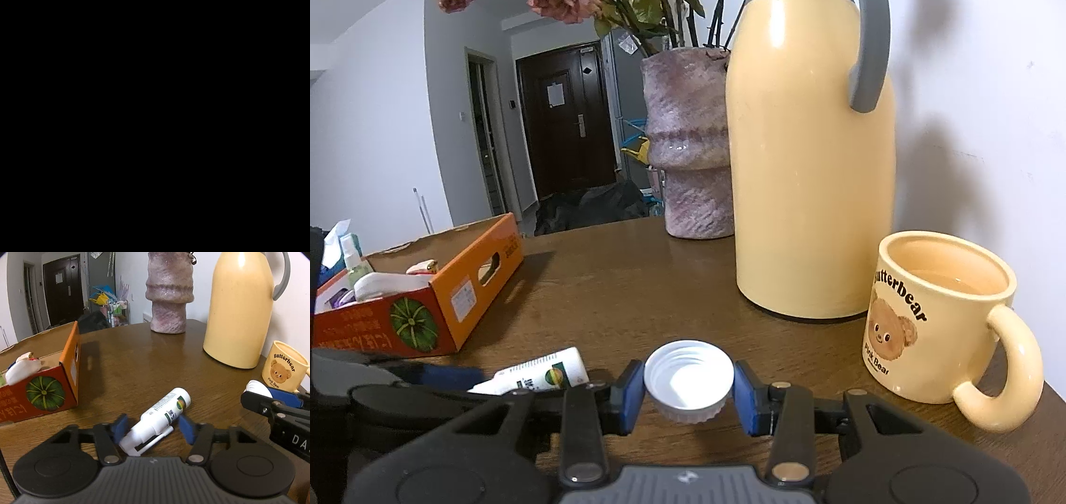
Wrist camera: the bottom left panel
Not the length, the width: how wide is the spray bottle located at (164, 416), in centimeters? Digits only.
3.4

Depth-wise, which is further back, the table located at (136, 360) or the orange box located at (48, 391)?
table

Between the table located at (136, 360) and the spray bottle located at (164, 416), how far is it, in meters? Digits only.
0.161

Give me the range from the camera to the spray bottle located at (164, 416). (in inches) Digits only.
5.7

